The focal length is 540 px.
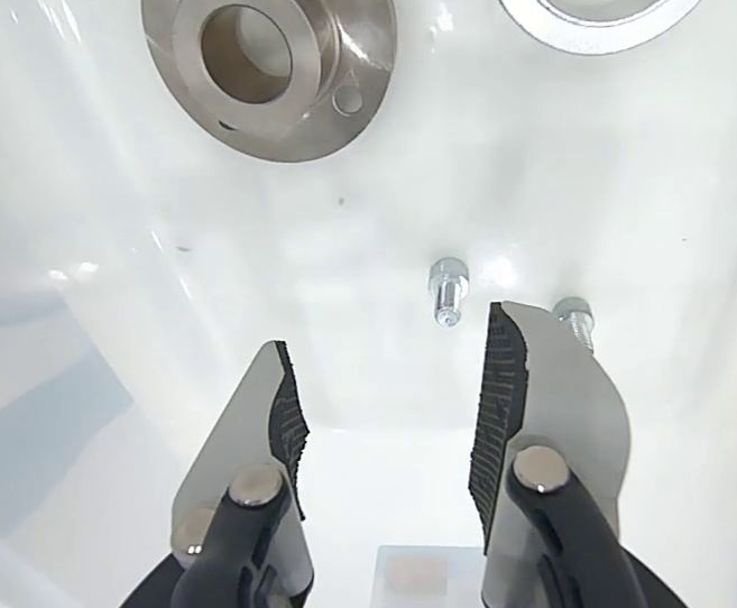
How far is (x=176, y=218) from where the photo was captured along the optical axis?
0.554 feet

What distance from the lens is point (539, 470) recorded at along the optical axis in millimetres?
82

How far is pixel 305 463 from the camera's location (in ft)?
0.788

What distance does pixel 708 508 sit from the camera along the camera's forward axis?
0.225 meters

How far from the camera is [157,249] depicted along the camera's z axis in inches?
6.97

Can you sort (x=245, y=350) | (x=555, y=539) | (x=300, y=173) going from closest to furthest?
(x=555, y=539) → (x=300, y=173) → (x=245, y=350)

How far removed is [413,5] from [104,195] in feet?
0.335

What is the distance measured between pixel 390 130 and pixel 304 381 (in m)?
0.102

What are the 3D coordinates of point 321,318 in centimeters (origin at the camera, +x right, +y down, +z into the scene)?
(-1.8, 0.5, 18.6)

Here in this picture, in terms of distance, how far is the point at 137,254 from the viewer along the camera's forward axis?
179 millimetres

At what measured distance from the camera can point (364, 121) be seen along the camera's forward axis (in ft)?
0.444

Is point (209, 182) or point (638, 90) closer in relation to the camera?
point (638, 90)

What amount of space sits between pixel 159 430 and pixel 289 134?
0.153 m

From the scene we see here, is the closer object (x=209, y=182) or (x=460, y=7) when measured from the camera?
(x=460, y=7)

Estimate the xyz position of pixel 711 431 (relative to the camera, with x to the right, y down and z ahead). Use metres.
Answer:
(0.133, 0.050, 0.195)

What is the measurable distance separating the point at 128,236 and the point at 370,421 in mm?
107

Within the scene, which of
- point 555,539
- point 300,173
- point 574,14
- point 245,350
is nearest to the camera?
point 555,539

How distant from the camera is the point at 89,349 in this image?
20.6 centimetres

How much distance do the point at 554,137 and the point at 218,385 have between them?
0.150 meters

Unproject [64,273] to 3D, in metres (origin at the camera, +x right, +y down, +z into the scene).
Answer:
(-0.099, -0.009, 0.188)

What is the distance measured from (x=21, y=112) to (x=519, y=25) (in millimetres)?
128

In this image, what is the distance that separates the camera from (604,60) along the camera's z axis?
0.408 feet
